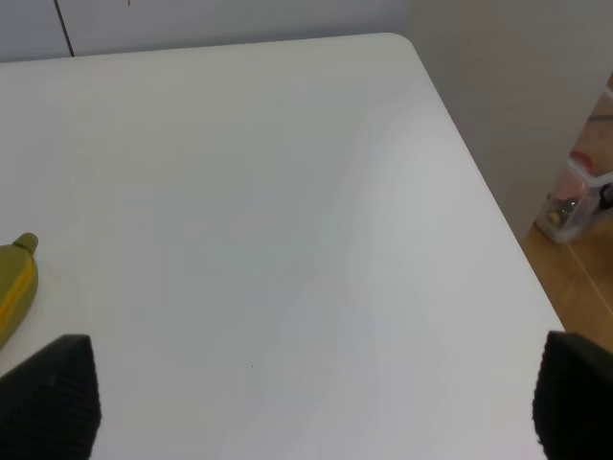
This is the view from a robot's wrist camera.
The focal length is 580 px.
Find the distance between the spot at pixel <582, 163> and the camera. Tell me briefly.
1284 mm or so.
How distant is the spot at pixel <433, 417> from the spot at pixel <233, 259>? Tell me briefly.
Roughly 203 mm.
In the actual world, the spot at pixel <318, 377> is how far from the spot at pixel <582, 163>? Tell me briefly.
I'd say 1072 mm.
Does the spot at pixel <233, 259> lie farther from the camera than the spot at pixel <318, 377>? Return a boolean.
true
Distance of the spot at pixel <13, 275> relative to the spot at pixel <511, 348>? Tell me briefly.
About 378 mm, straight-line.
